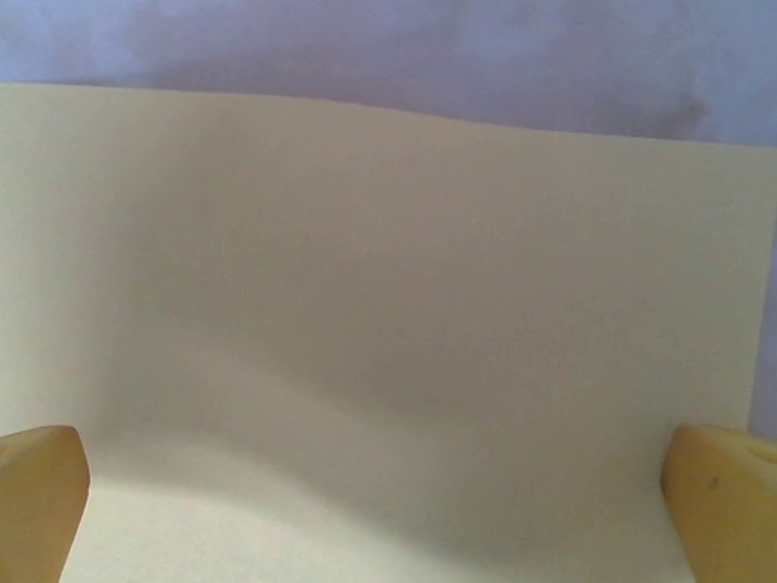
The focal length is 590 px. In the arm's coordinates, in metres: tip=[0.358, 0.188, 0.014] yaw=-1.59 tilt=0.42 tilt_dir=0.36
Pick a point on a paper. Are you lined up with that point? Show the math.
Paper: pixel (344, 288)
Where the gripper would land: (383, 442)
Error right in the image ≈ -0.006 m
Error up in the image ≈ 0.026 m
Image right, in the arm's axes = (cos(yaw), sin(yaw)) = (cos(-1.59), sin(-1.59)) = (-0.019, -1.000)
Image up, in the arm's axes = (-sin(yaw), cos(yaw)) = (1.000, -0.019)
Move = error right × image right + error up × image up = -0.006 × (-0.019, -1.000) + 0.026 × (1.000, -0.019) = (0.026, 0.006) m
Target = tip + move = (0.358, 0.188) + (0.026, 0.006) = (0.384, 0.194) m
Distance to move = √(0.026² + 0.006²) = 0.027 m
Lined up (within 0.02 m)? 0.027 ≥ 0.02, so no
